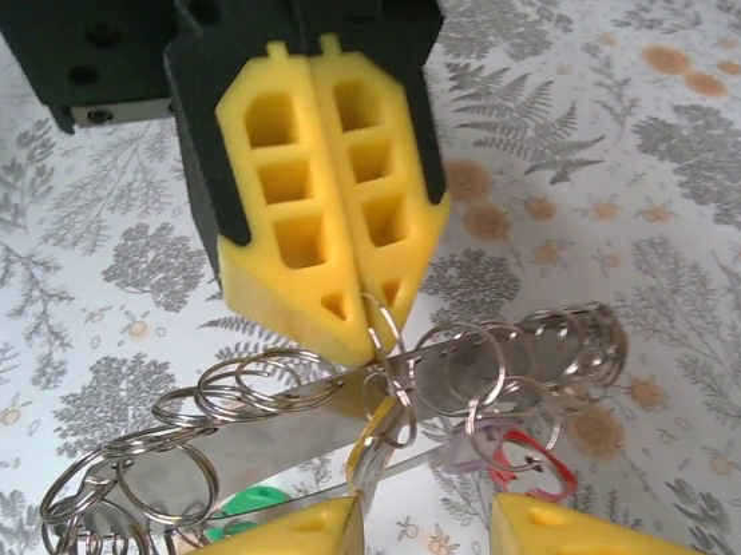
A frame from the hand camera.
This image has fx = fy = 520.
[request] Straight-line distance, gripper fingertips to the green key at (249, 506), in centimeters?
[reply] 17.4 cm
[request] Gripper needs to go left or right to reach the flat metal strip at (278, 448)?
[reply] left
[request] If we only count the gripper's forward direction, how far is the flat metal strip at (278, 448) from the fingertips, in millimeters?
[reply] 40 mm
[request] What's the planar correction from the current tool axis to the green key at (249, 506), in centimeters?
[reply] left by 7.9 cm, then down by 10.7 cm
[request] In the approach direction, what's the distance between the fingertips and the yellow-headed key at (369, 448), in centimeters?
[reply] 3.2 cm
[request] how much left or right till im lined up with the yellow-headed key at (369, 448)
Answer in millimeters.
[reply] left by 13 mm
